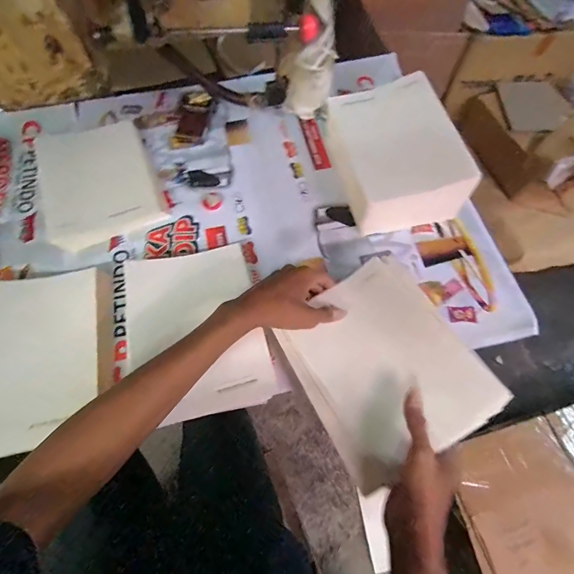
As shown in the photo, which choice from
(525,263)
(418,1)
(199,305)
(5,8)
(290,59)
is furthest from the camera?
(525,263)

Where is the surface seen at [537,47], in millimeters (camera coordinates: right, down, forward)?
(1037, -991, 1382)

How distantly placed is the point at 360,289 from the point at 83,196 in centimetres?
45.4

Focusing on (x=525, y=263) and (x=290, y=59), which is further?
(x=525, y=263)

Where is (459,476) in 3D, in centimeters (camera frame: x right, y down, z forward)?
(49.1, 53.8, 95.1)

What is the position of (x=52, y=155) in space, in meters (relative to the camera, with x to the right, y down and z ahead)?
(-0.412, -0.231, 0.588)

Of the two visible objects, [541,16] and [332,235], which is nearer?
[332,235]

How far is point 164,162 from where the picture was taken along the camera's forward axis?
1.938 feet

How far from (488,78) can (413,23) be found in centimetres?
54.6

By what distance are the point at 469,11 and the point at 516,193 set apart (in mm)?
761

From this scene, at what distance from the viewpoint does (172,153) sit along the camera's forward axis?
23.49 inches

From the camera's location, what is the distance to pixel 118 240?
20.74 inches

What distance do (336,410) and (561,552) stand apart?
92.1cm

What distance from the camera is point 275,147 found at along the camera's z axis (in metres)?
0.60

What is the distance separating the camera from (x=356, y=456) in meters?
0.36

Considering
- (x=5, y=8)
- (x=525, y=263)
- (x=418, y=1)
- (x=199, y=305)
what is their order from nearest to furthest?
(x=5, y=8) < (x=199, y=305) < (x=418, y=1) < (x=525, y=263)

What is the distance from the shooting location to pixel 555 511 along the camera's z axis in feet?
2.77

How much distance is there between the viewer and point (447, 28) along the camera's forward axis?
3.995 feet

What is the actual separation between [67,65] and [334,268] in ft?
1.34

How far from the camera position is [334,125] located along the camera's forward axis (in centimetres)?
56.0

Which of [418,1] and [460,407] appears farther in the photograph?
[418,1]

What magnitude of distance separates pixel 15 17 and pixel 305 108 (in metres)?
0.38

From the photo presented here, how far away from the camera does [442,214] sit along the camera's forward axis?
526 mm
